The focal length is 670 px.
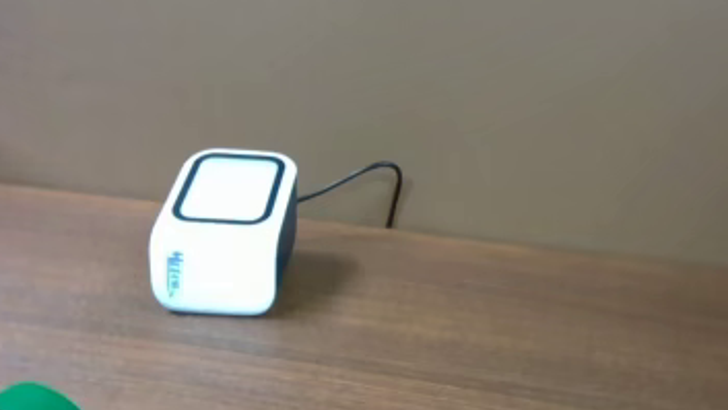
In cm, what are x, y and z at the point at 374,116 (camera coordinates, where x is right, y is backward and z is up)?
(1.2, -61.4, 7.9)

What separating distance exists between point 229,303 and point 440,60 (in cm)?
26.8

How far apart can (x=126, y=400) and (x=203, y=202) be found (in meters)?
0.157

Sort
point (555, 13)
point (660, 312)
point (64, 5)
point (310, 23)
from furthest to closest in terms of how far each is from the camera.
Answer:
point (64, 5) > point (310, 23) > point (555, 13) > point (660, 312)

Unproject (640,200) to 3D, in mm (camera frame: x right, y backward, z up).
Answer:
(250, -578, 4)

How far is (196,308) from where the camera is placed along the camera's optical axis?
1.623 ft

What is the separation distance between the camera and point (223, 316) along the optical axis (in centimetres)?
49.8

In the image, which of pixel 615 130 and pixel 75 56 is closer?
pixel 615 130

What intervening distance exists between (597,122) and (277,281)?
300 millimetres

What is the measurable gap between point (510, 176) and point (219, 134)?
0.276 metres

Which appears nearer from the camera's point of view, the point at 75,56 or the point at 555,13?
the point at 555,13

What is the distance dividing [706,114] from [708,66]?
4.0 centimetres

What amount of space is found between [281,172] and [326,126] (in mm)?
109

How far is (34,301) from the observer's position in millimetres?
517

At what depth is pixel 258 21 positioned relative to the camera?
610mm

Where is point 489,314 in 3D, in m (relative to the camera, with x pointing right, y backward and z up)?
(0.097, -0.501, -0.084)

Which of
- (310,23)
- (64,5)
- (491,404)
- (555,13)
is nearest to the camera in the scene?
(491,404)

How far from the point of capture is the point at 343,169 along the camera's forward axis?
2.108ft

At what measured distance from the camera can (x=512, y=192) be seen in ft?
1.991

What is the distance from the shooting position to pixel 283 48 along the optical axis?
0.614 m

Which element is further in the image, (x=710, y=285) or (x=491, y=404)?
(x=710, y=285)

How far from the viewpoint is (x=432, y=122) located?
0.602 meters

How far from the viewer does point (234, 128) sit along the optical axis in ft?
2.150
